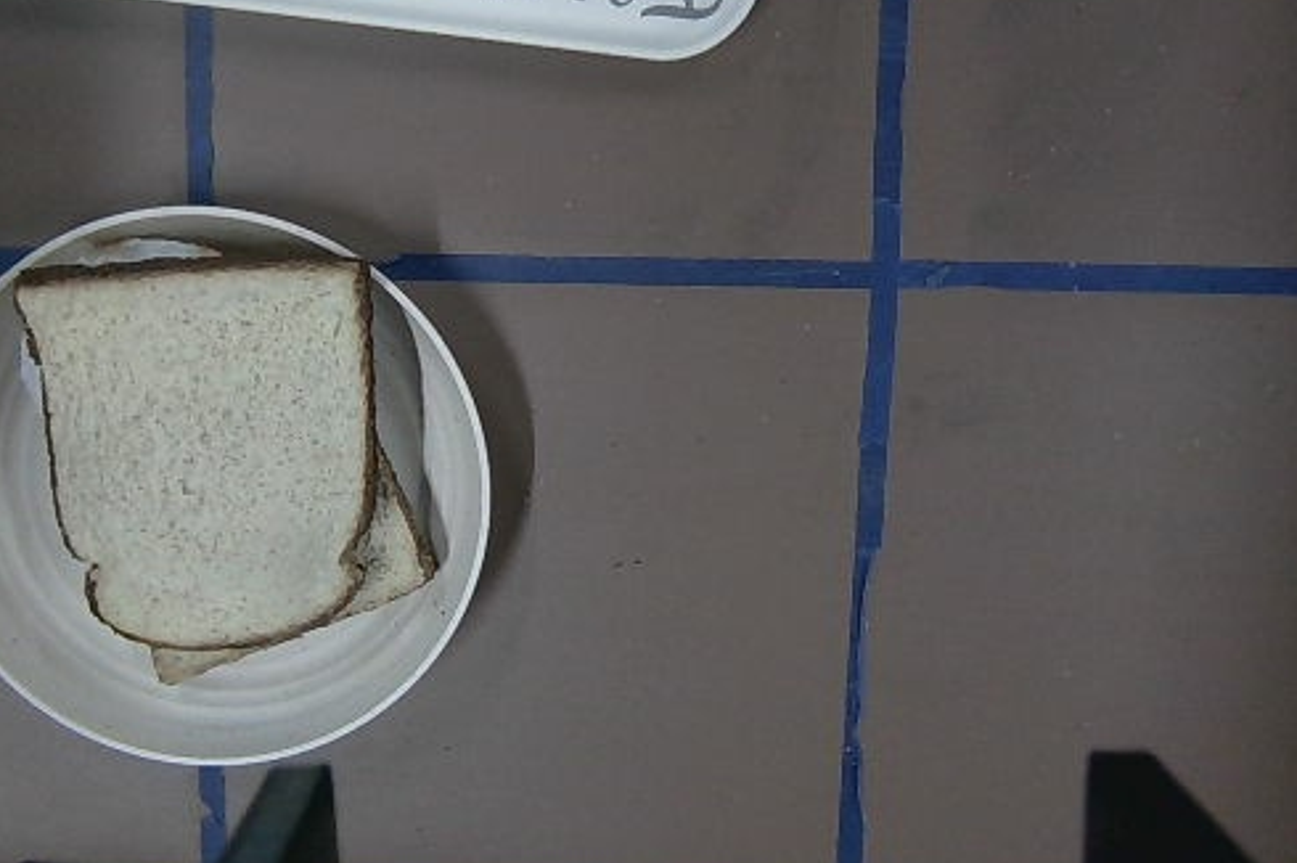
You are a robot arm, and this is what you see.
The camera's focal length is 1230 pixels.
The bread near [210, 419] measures 0.104 meters across.
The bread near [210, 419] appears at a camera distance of 0.408 meters.
